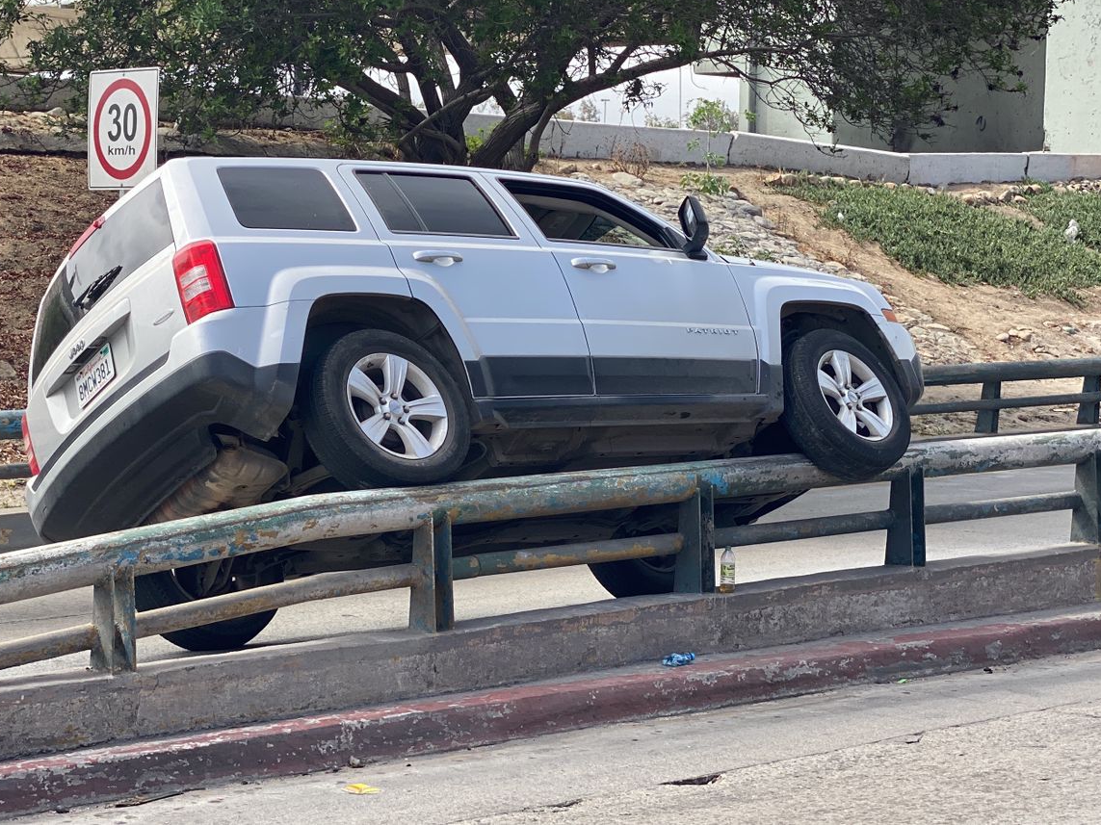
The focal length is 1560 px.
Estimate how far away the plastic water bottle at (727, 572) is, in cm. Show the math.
Edges: (729, 546), (726, 593)
Actual span ~ 20.9 cm
Span in the image = sqrt((729 - 726)**2 + (593 - 546)**2) = 47 px
Depth = focal length * actual span / span in the image = 1560 * 20.9 / 47 = 693.7 cm
